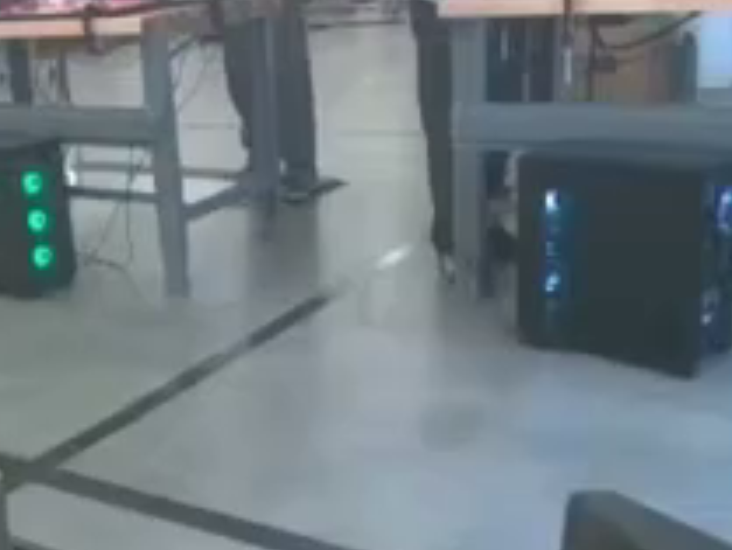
Let me know the depth of the spot at (558,383). A rough figure will do.
Approximately 2.4 meters.
What's the range from the camera to the spot at (190,264)? A rough figure will do.
About 3.1 meters from the camera.
Need depth of the spot at (243,520) from the camera. A rough figure will do.
It's 1.8 meters away.
The spot at (439,289) and the spot at (565,180): which of them is farther from the lens?
The spot at (439,289), it's more distant.
Estimate how far the spot at (558,383) lies from the spot at (33,159) in the physical scene. A rough figure will do.
The distance is about 1.3 meters.
Estimate how far from the lens the spot at (443,267) is. A rough figure will do.
Roughly 3.0 meters from the viewpoint.
distance the spot at (565,180) and the spot at (190,264)
A rough figure will do.
1.1 meters or so.
the spot at (33,159) further than 4 meters from cam
no
